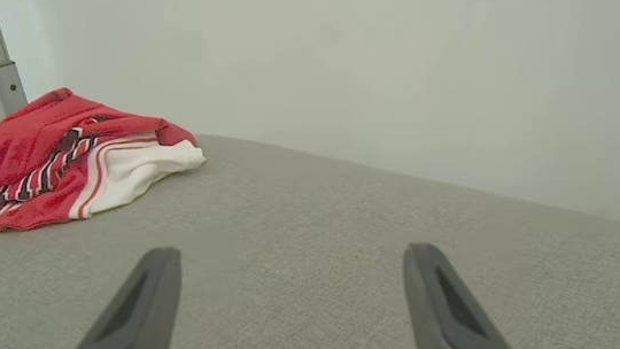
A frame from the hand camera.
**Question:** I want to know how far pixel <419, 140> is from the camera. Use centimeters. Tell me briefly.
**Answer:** Its depth is about 64.0 centimeters.

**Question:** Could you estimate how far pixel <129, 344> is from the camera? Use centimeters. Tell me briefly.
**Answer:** It's 8.2 centimeters away.

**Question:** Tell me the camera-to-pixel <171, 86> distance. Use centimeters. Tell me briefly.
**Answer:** It's 91.0 centimeters away.

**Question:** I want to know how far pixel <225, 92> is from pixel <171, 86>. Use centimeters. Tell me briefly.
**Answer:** Around 12.6 centimeters.

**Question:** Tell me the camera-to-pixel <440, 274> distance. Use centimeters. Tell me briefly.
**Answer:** Close to 9.8 centimeters.

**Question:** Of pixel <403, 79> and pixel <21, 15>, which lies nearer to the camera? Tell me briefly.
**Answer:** That's pixel <403, 79>.

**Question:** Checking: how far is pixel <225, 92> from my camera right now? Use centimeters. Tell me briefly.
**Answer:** Pixel <225, 92> sits about 83.2 centimeters away.

